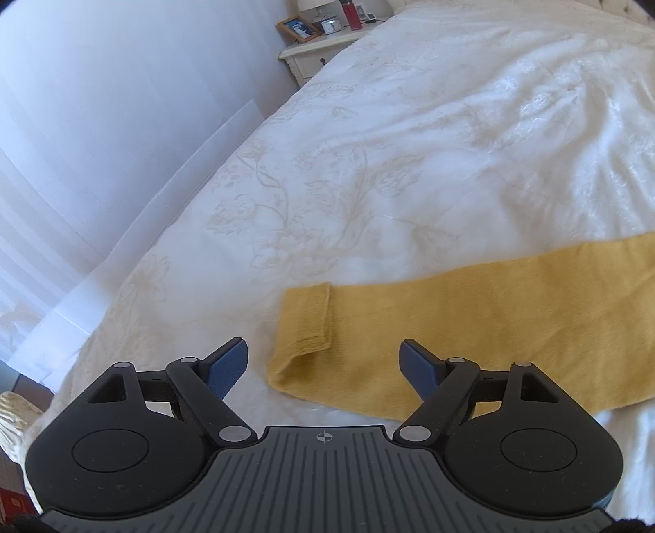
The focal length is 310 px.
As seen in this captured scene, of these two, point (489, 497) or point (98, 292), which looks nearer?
point (489, 497)

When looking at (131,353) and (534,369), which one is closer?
(534,369)

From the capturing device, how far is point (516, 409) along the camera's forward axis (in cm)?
6.2

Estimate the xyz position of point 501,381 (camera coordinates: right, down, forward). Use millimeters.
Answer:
(59, 35, 83)

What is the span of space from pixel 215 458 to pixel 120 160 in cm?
105.9

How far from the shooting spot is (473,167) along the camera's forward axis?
0.26m

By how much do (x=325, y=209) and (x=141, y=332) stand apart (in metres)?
0.20

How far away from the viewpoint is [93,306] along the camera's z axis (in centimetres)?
83.0

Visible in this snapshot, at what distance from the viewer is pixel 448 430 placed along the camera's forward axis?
64 mm

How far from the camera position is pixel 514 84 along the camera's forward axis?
32.6 cm

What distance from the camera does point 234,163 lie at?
1.134 ft

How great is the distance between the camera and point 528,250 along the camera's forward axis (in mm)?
199

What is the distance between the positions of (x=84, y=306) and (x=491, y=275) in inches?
44.74

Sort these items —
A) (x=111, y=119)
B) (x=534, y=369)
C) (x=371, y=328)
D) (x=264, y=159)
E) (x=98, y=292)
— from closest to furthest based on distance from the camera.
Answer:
(x=534, y=369) → (x=371, y=328) → (x=264, y=159) → (x=111, y=119) → (x=98, y=292)

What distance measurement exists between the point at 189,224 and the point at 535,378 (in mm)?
328

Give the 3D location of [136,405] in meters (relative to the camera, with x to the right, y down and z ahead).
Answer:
(-0.049, 0.034, 0.063)

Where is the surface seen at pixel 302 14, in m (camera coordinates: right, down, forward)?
(-0.111, -1.356, 1.166)

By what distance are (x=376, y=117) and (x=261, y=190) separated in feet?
0.59

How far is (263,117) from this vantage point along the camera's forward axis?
127.0 centimetres

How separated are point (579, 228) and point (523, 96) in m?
0.25

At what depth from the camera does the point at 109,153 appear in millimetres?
742

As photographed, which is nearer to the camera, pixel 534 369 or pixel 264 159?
pixel 534 369

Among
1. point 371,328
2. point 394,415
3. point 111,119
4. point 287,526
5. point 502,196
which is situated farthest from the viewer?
point 111,119
